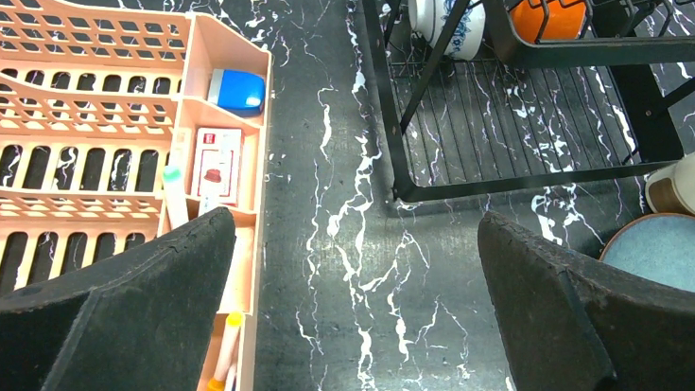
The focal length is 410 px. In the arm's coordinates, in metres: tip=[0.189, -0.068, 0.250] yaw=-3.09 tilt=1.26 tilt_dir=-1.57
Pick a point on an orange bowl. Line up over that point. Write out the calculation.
Orange bowl: pixel (565, 16)
Spot straight below the gripper: (321, 285)
Gap right in the picture ≈ 0.226 m
Gap up in the picture ≈ 0.249 m
Picture right, in the arm's axes = (cos(yaw), sin(yaw)) = (cos(-3.09), sin(-3.09)) = (-0.999, -0.052)
Picture up, in the arm's axes = (-sin(yaw), cos(yaw)) = (0.052, -0.999)
Move = gap right × picture right + gap up × picture up = 0.226 × (-0.999, -0.052) + 0.249 × (0.052, -0.999) = (-0.213, -0.261) m
New position = tip + move = (0.189, -0.068) + (-0.213, -0.261) = (-0.024, -0.329) m
Length of the move = √((-0.213)² + (-0.261)²) = 0.337 m
Lined up to begin with (within 0.02 m)? 0.337 ≥ 0.02, so no
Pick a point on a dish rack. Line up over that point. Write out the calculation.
Dish rack: pixel (544, 114)
Spot straight below the gripper: (321, 285)
Gap right in the picture ≈ 0.249 m
Gap up in the picture ≈ 0.193 m
Picture right, in the arm's axes = (cos(yaw), sin(yaw)) = (cos(-3.09), sin(-3.09)) = (-0.999, -0.052)
Picture up, in the arm's axes = (-sin(yaw), cos(yaw)) = (0.052, -0.999)
Move = gap right × picture right + gap up × picture up = 0.249 × (-0.999, -0.052) + 0.193 × (0.052, -0.999) = (-0.239, -0.206) m
New position = tip + move = (0.189, -0.068) + (-0.239, -0.206) = (-0.050, -0.274) m
Length of the move = √((-0.239)² + (-0.206)²) = 0.316 m
Lined up to begin with (within 0.02 m)? 0.316 ≥ 0.02, so no
